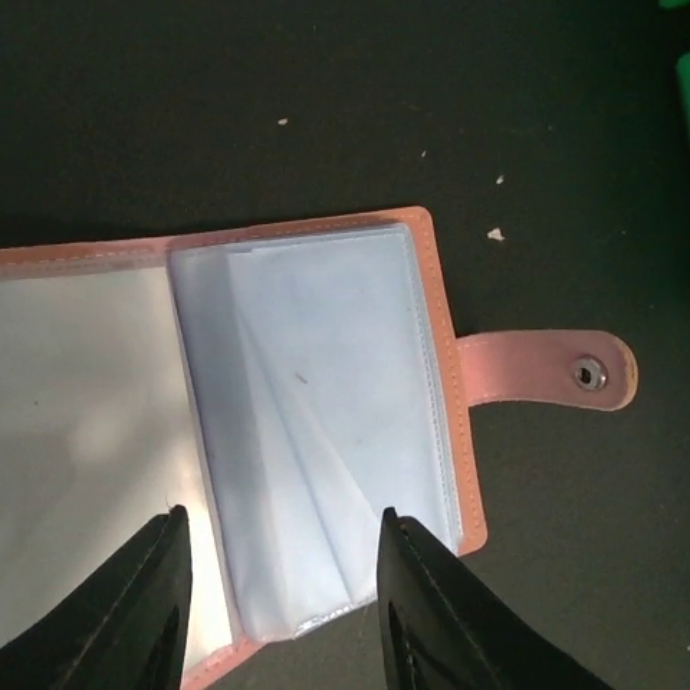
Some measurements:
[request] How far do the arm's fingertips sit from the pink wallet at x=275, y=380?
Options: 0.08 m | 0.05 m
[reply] 0.05 m
